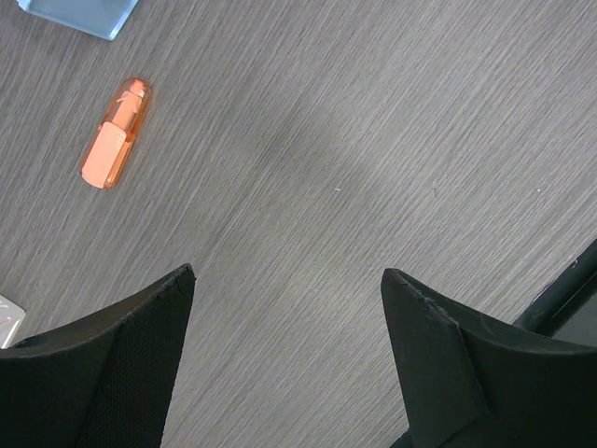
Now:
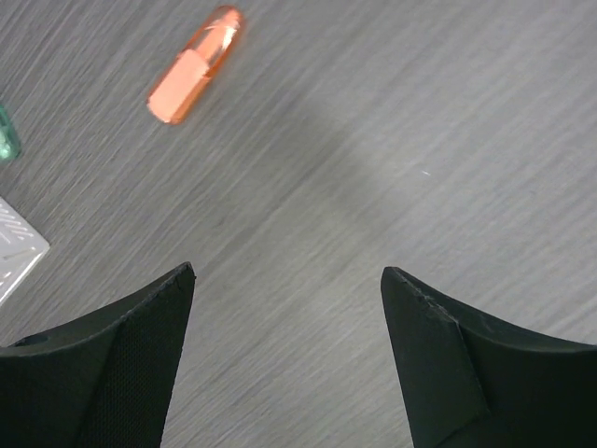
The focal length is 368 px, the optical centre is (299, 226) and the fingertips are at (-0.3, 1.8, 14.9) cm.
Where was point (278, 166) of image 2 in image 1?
[208, 206]
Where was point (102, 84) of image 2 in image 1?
[40, 163]
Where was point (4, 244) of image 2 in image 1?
out of view
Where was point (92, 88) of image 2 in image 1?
[32, 168]
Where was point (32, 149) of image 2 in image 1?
out of view
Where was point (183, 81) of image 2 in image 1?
[108, 150]
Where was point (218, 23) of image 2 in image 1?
[127, 95]
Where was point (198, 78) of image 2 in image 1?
[121, 144]
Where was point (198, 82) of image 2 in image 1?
[121, 148]
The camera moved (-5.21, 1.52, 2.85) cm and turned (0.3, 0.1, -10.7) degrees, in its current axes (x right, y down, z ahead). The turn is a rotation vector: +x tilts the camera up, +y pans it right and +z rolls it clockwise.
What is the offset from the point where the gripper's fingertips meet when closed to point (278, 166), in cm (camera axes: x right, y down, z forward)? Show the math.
Match in image 1: (208, 206)
Lens distortion: small
Without the rotation = (208, 206) rotated by (-0.3, -0.1, 10.7) degrees = (212, 191)
Disparity in x = 212 - 278 = -66 px
Pixels from centre = 212 - 299 = -87 px
Depth = (focal length * move right - pixels from centre * move ahead) / disparity = (368 * (-5.21) - (-87) * 2.85) / (-66) = (-1917.28 - (-247.95)) / (-66) = -1669.33 / (-66) = 25.3 cm
Right of the camera = (x - centre x) * depth / focal length = (278 - 299) * 25.3 / 368 = -1.4 cm
Down from the camera = (y - centre y) * depth / focal length = (166 - 226) * 25.3 / 368 = -4.1 cm
From the fingertips = (right, down, depth) - fingertips = (-1.4, -4.1, 25.3) - (-0.3, 1.8, 14.9) = (-1.1, -5.9, 10.4) cm
Would closing now pinch that exact spot? no
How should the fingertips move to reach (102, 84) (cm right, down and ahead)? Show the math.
Match in image 1: (40, 163)
Lens distortion: small
Without the rotation = (40, 163) rotated by (-0.3, -0.1, 10.7) degrees = (55, 118)
Disparity in x = 55 - 102 = -47 px
Pixels from centre = 55 - 299 = -244 px
Depth = (focal length * move right - pixels from centre * move ahead) / disparity = (368 * (-5.21) - (-244) * 2.85) / (-47) = (-1917.28 - (-695.4)) / (-47) = -1221.88 / (-47) = 26.0 cm
Right of the camera ~ -14.1 cm
Down from the camera ~ -10.1 cm
From the fingertips = (right, down, depth) - fingertips = (-14.1, -10.1, 26.0) - (-0.3, 1.8, 14.9) = (-13.8, -11.9, 11.1) cm
Would closing now pinch that exact spot? no
